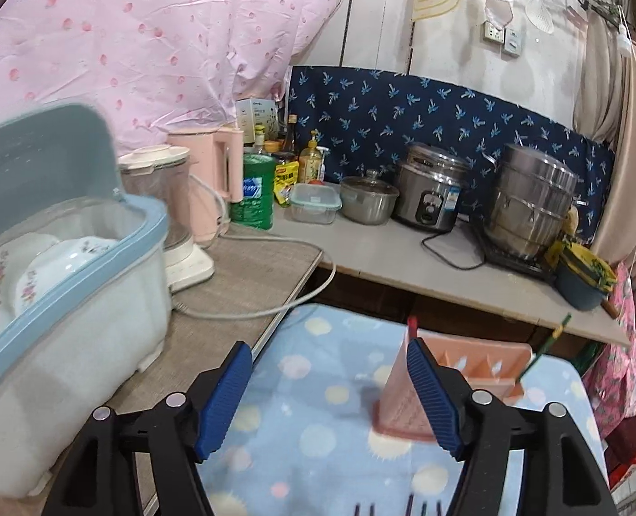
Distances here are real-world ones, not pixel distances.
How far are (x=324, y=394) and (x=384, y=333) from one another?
7.07 inches

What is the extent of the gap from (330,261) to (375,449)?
0.413 metres

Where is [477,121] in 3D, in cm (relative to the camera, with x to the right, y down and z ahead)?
(59.3, -52.3, 83.4)

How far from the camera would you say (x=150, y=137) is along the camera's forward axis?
1.604 ft

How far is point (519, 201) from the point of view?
0.619 meters

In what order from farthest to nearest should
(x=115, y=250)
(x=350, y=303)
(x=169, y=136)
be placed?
(x=350, y=303) → (x=169, y=136) → (x=115, y=250)

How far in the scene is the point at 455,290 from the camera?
1.907 feet

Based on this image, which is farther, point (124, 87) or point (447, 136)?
point (447, 136)

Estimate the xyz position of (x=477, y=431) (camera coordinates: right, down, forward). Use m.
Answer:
(0.044, 0.048, 0.057)

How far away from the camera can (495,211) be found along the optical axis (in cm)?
71.5

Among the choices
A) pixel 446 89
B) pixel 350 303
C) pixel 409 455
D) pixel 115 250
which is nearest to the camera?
pixel 115 250

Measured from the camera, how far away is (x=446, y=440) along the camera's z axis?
64 millimetres

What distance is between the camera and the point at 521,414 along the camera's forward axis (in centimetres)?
5.9

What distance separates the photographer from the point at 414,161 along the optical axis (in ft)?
2.566

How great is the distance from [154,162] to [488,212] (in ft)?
2.877

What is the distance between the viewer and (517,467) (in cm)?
23.9

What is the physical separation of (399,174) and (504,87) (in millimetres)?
684

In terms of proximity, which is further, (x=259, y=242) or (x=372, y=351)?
(x=259, y=242)

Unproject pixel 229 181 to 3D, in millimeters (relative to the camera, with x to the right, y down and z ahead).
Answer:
(-179, -154, 532)

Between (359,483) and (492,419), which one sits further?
(359,483)

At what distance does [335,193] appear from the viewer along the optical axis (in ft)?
2.761

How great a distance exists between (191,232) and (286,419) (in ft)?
1.196

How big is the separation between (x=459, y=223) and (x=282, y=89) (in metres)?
0.900
